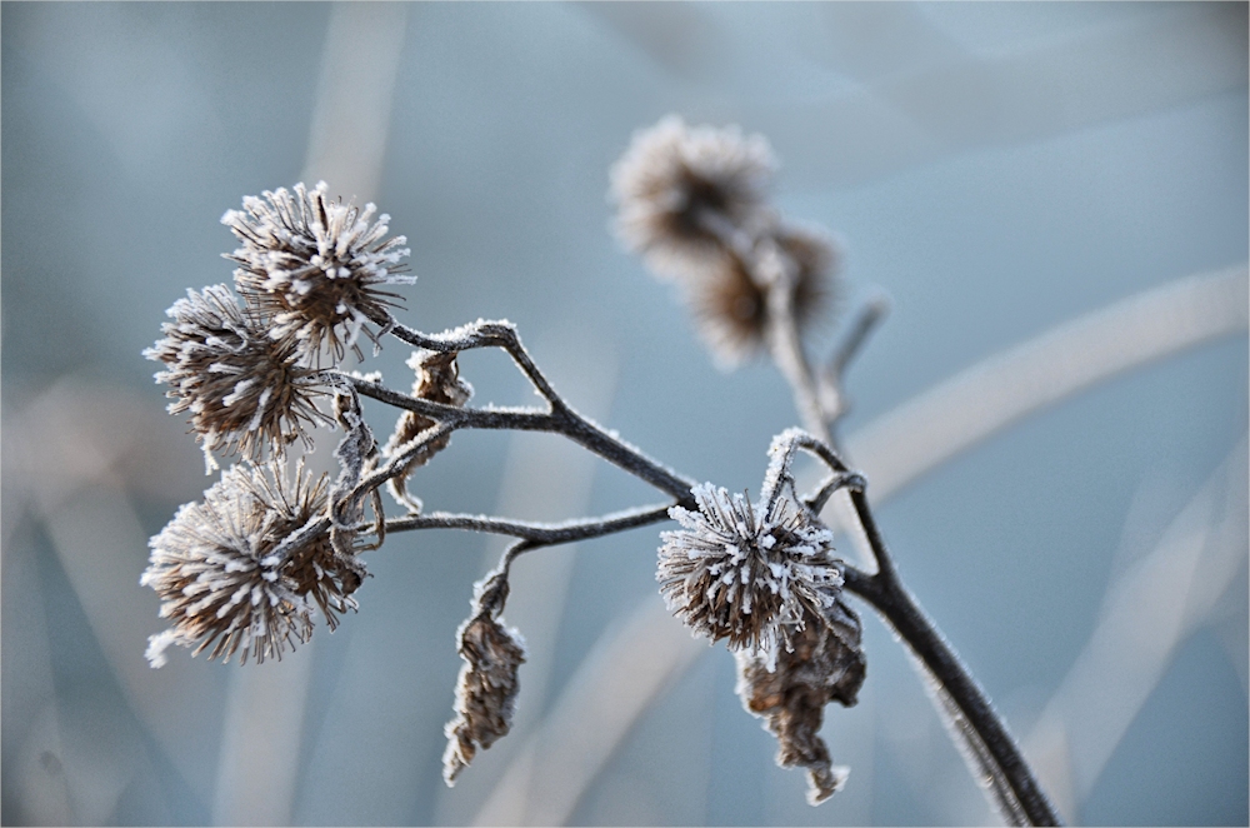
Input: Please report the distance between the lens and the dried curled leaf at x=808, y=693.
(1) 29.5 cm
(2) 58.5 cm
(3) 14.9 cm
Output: 3
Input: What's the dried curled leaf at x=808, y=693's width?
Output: 1.6 cm
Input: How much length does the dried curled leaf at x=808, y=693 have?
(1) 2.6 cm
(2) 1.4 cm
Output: 1
